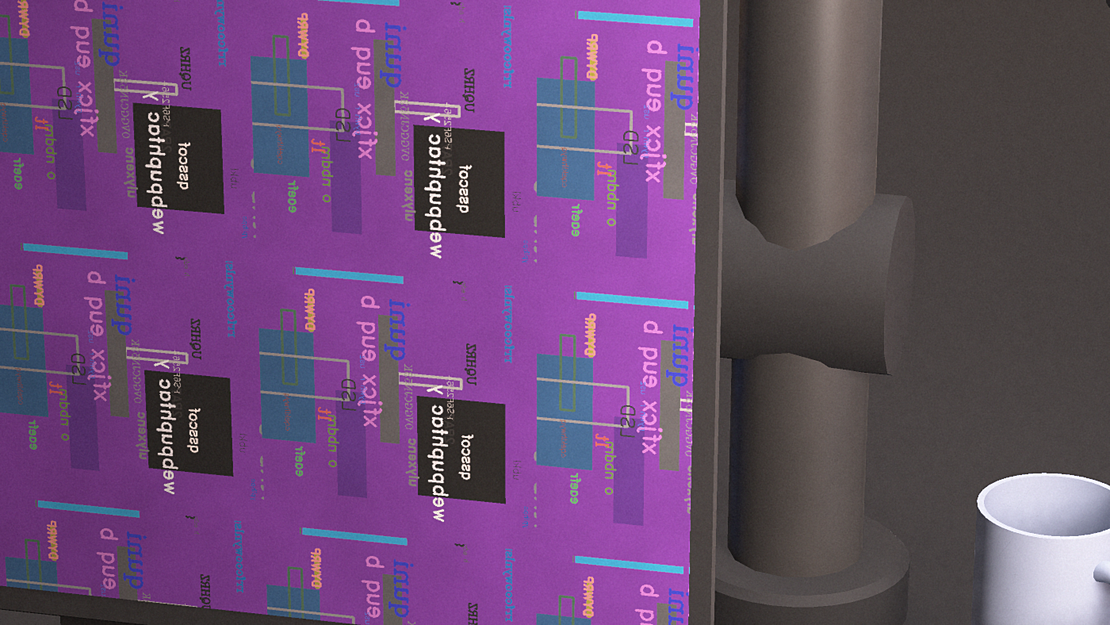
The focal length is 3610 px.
How much farther than the spot at pixel (204,575) is the spot at pixel (958,121) from the camera in meters?

0.94

How far is the spot at pixel (402,130) to the spot at pixel (958,121) in meters?

1.09

What's the depth to the spot at pixel (146,159) in meters?

1.41

Give the depth of the spot at pixel (361,32) relative to the camera. [meters]

1.37

Can you tell how far the spot at pixel (729,100) is from the camera in meters?

2.46

Next, the distance between the spot at pixel (204,575) and the spot at pixel (729,100). [meters]

1.05

